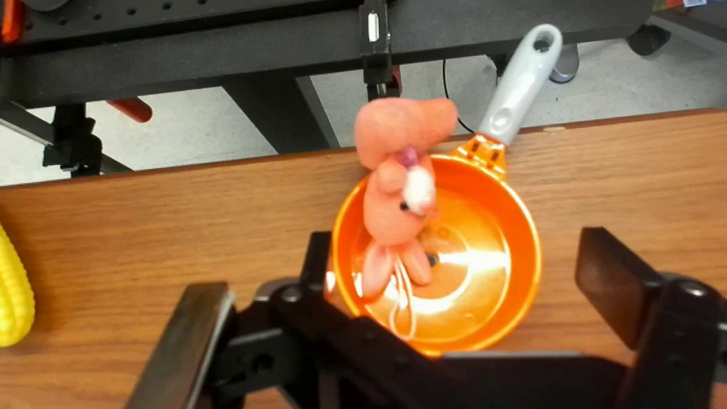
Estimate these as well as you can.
1. Compare the depth of the surface at (28, 13) and the surface at (496, 400). Which is farther? Answer in JSON.
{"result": "surface at (28, 13)"}
2. How do the surface at (666, 46) and the surface at (380, 6) compare, which is closer to the camera? Answer in JSON.
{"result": "surface at (380, 6)"}
3. distance camera the surface at (395, 64)
[centimeters] Answer in JSON.
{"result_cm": 32.8}
